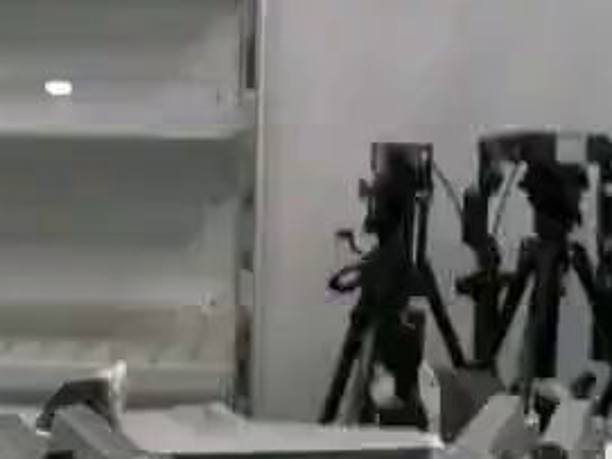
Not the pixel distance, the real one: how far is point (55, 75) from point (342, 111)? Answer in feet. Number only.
2
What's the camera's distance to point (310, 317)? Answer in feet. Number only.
5
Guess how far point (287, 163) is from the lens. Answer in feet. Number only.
5
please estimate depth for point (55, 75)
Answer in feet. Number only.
5
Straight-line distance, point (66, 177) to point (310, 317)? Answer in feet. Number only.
2
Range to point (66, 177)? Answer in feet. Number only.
5
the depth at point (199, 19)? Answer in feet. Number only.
5
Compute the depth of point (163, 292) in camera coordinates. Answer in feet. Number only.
5
